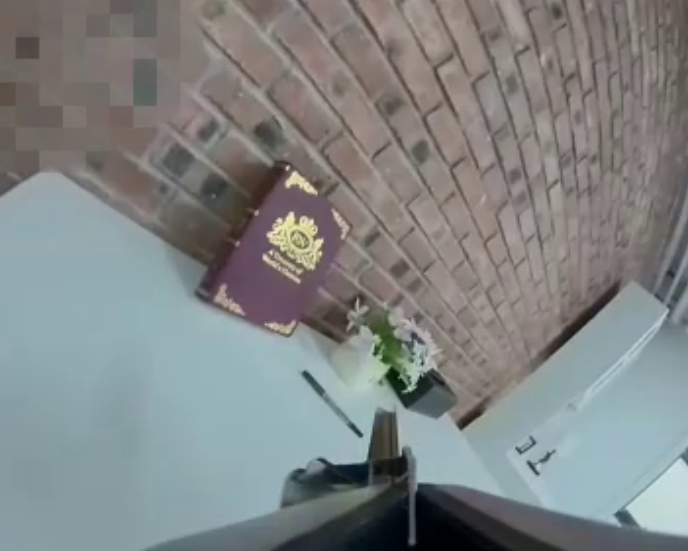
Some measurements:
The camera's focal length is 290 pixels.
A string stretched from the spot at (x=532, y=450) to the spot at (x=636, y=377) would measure 118.6 cm.
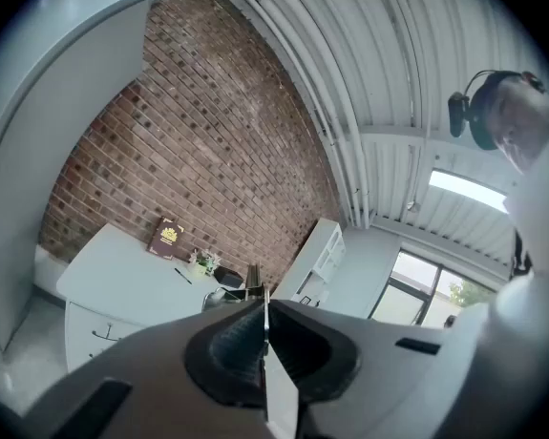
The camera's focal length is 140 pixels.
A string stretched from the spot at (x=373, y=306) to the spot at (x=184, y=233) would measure 277.5 cm.
